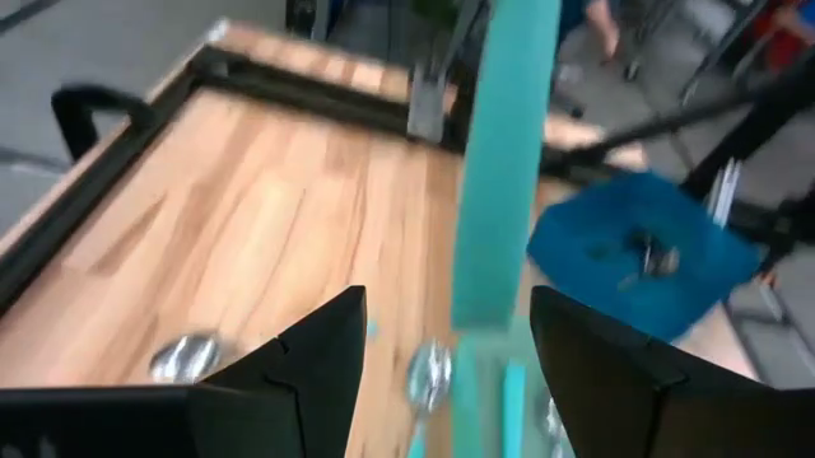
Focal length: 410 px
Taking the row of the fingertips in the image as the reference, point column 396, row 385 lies below it.
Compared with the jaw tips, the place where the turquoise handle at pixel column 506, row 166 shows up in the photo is higher.
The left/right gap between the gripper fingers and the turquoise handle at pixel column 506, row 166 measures 13 millimeters to the right.
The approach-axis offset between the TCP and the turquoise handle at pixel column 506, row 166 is 6 millimeters.
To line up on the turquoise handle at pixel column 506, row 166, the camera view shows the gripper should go up.
